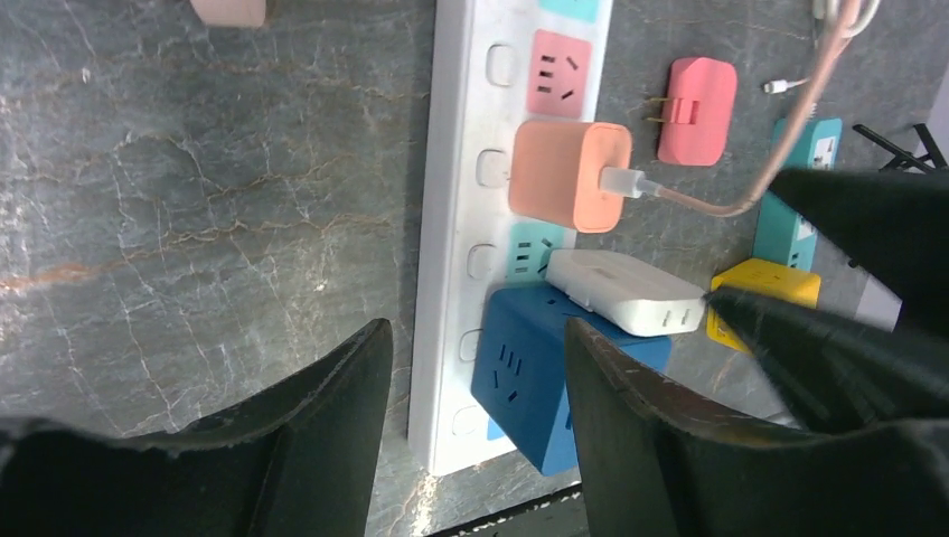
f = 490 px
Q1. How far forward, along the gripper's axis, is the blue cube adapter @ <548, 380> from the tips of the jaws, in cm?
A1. 0.6 centimeters.

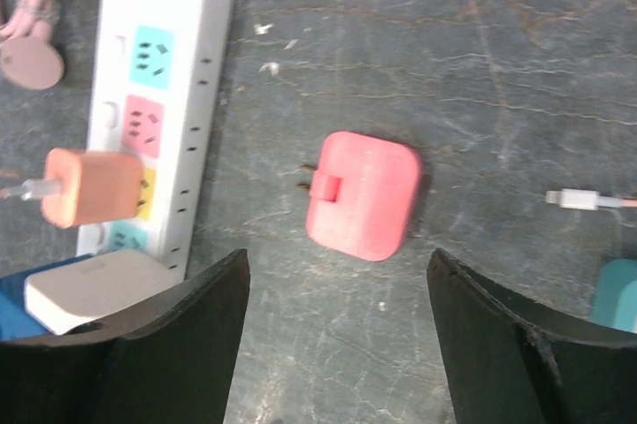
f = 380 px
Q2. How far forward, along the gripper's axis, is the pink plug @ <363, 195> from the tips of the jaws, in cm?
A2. 5.6 centimeters.

